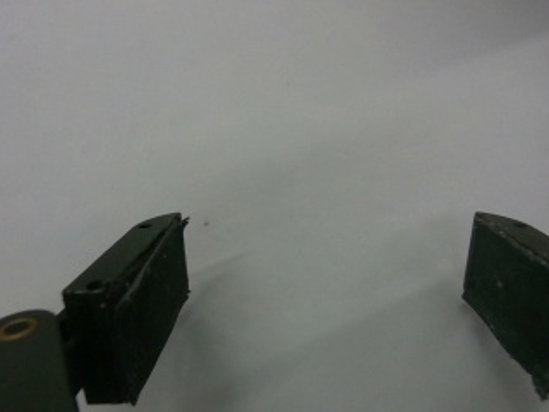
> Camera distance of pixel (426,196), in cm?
I'd estimate 12.5 centimetres.
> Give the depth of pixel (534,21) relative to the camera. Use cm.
The camera is 16.8 centimetres from pixel (534,21).
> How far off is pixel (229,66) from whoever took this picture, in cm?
16.4 centimetres.
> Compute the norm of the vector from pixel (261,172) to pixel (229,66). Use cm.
I'd say 5.9 centimetres.
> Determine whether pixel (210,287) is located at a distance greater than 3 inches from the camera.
Yes.
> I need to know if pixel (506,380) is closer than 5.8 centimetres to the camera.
No.
